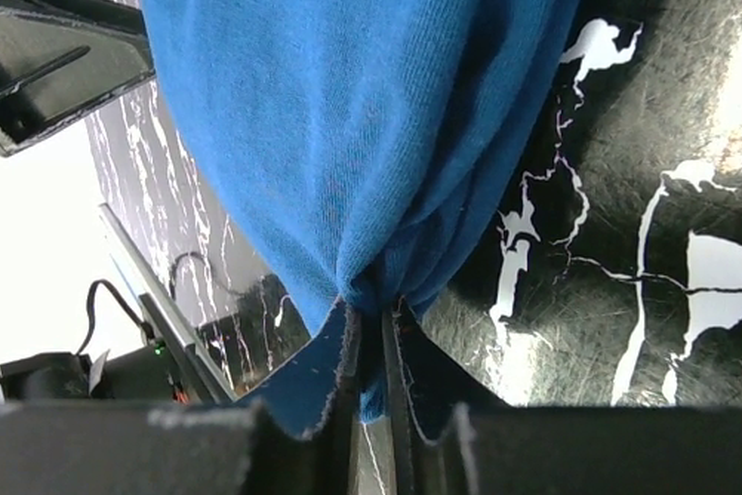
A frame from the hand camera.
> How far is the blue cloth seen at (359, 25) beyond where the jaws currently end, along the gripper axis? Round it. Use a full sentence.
Along the tool axis, the blue cloth seen at (359, 25) sits beyond the tool tip by 0.02 metres.
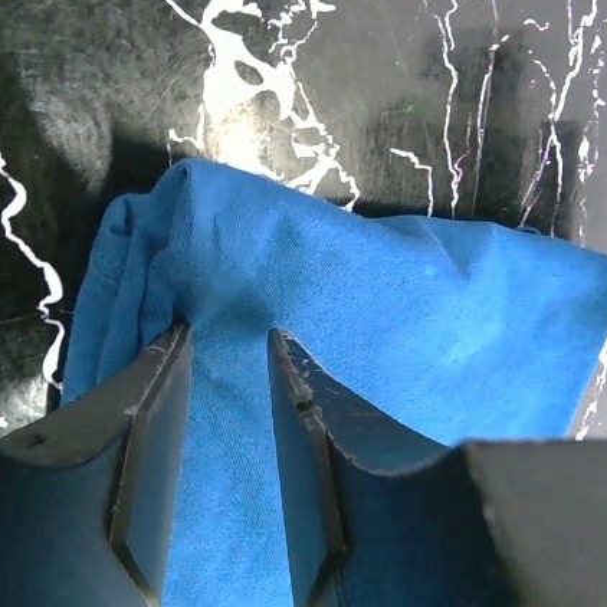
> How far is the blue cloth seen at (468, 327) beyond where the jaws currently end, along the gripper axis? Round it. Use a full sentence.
Along the tool axis, the blue cloth seen at (468, 327) sits beyond the tool tip by 0.03 metres.
